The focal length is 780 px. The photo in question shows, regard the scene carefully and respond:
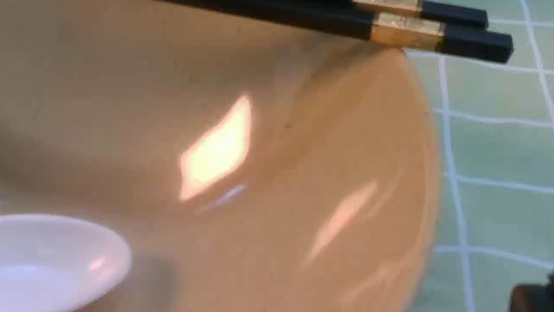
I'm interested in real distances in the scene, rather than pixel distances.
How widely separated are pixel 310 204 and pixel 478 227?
8.7cm

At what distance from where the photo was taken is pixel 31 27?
252 millimetres

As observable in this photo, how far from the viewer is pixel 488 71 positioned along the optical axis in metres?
0.345

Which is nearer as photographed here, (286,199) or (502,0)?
(286,199)

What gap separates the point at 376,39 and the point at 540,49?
183 mm

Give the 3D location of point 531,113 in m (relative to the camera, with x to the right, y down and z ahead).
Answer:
(0.108, -0.018, 0.324)

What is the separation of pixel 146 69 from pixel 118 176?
0.119 ft

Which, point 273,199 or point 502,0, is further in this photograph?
point 502,0

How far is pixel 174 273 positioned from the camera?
24.0 centimetres

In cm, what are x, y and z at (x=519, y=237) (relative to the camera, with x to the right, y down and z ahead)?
(8.7, 2.9, 27.4)

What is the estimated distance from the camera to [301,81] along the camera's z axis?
23.4 cm

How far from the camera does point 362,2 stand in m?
0.205

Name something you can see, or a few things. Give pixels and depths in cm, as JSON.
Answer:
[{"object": "plate", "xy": [120, 112], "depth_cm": 25.8}]

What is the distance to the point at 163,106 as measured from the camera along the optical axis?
0.255 meters

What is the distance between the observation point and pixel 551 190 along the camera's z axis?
290mm

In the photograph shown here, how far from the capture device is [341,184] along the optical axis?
213 mm

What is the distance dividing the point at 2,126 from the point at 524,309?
203 mm
